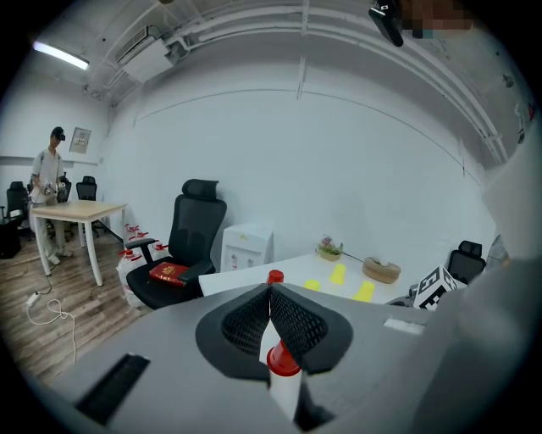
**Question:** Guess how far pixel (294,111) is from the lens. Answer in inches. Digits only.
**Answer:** 36.7

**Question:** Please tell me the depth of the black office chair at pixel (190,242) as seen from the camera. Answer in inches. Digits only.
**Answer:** 36.5

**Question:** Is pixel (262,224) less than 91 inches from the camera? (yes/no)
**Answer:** yes

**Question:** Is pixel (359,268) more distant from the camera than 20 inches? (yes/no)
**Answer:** yes

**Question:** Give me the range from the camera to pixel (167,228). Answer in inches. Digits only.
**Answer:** 48.8

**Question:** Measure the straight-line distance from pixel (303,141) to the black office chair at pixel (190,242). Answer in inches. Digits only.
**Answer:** 48.8

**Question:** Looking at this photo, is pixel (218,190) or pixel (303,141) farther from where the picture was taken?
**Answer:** pixel (218,190)

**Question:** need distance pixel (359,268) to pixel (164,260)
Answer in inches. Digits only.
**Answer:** 58.2

